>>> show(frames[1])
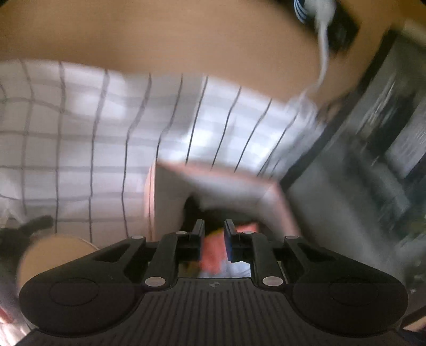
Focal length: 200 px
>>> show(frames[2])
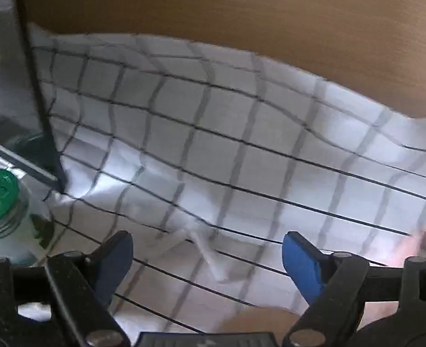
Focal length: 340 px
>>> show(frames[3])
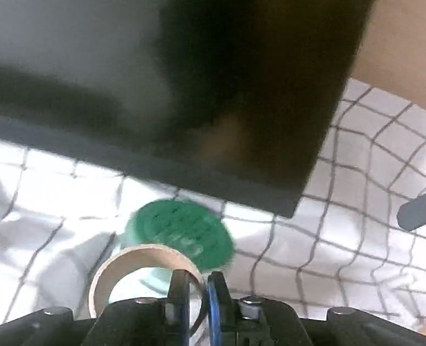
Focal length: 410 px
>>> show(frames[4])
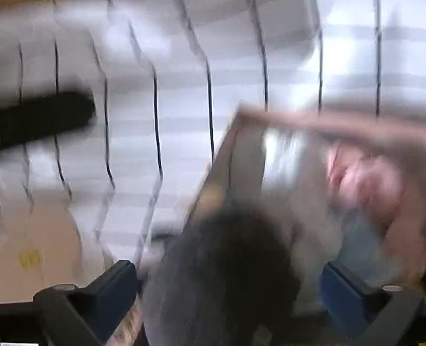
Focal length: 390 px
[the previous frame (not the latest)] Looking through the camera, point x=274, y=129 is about 26.1 cm away.
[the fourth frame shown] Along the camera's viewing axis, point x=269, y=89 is 32.1 cm out.
